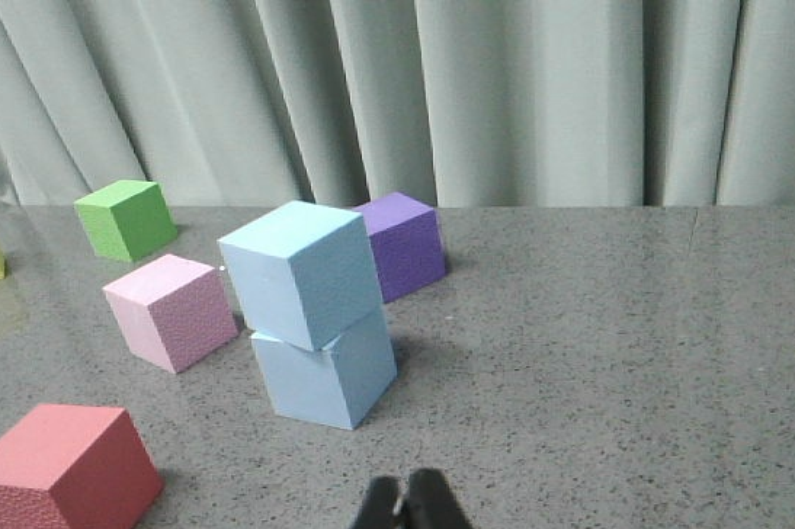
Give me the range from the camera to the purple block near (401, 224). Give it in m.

0.537

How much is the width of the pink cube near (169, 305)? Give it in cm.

8.3

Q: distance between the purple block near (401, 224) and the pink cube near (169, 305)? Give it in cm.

17.8

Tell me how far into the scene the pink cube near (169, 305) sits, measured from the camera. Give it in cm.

50.4

